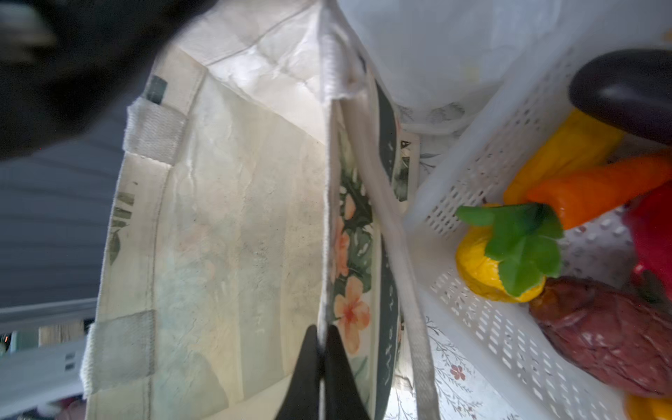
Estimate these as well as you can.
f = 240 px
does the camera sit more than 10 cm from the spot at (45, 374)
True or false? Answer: true
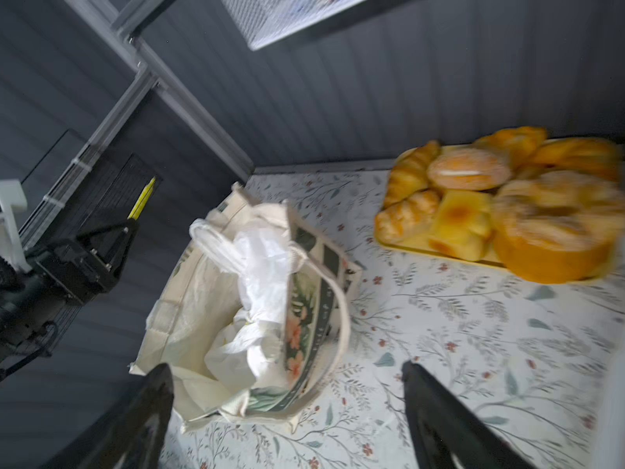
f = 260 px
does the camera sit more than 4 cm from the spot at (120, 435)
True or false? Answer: true
